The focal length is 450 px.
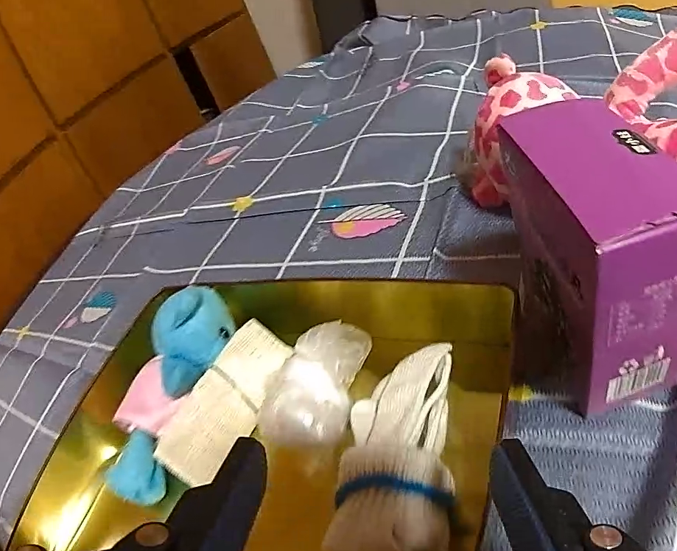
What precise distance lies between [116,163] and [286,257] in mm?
732

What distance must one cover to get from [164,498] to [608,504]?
0.253 metres

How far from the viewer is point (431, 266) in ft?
1.037

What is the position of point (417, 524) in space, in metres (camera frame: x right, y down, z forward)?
(0.029, 0.093, 0.151)

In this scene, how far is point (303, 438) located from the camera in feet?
0.684

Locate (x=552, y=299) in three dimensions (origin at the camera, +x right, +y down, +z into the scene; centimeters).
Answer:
(9.8, 0.9, 19.3)

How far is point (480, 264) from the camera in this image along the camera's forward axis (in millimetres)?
301

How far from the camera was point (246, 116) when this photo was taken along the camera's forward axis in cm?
74.4

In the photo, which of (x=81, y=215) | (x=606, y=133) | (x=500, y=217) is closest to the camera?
(x=606, y=133)

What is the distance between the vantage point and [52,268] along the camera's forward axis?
65.6cm

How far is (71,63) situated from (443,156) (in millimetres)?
837

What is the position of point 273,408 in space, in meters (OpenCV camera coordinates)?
(-0.033, 0.066, 0.219)

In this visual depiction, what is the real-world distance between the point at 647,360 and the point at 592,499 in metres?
0.069

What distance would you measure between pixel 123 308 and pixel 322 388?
32.4 cm

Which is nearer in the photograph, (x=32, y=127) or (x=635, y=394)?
(x=635, y=394)

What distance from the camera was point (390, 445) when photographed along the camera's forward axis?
18.1cm

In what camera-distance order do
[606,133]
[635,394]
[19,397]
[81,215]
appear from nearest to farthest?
[606,133] → [635,394] → [19,397] → [81,215]

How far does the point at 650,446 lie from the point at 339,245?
27.9 cm

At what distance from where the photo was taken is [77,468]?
0.269 metres

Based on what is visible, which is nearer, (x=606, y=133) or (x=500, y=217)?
(x=606, y=133)

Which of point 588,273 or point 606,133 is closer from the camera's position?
point 588,273

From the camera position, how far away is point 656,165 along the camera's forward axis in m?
0.137

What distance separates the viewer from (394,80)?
62.9 centimetres
